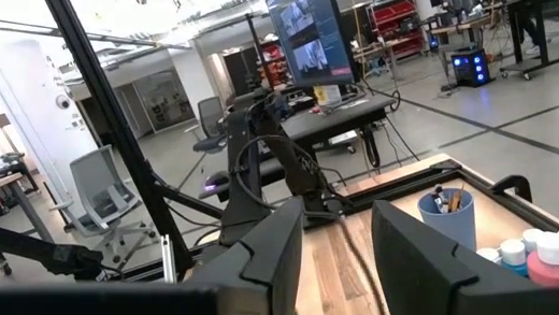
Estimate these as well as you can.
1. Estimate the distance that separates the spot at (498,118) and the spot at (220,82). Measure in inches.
148.5in
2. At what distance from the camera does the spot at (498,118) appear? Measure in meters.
3.350m
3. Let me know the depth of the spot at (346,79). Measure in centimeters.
112.0cm
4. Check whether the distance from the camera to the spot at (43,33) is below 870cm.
Yes
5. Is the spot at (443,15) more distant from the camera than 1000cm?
No
